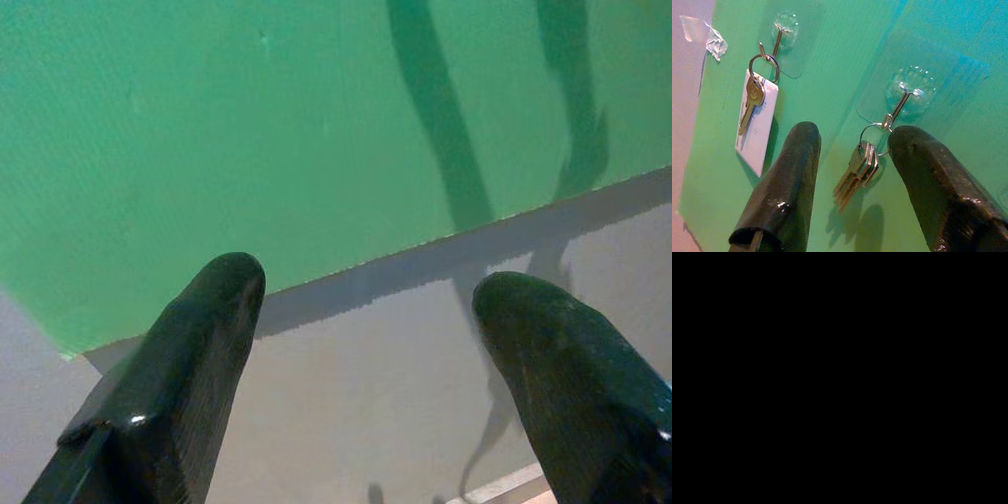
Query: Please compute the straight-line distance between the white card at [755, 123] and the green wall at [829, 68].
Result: 8 cm.
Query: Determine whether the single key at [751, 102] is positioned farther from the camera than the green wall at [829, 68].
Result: Yes.
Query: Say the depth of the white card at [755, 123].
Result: 18 cm.
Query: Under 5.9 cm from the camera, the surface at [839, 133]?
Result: No.
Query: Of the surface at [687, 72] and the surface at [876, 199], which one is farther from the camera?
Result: The surface at [687, 72].
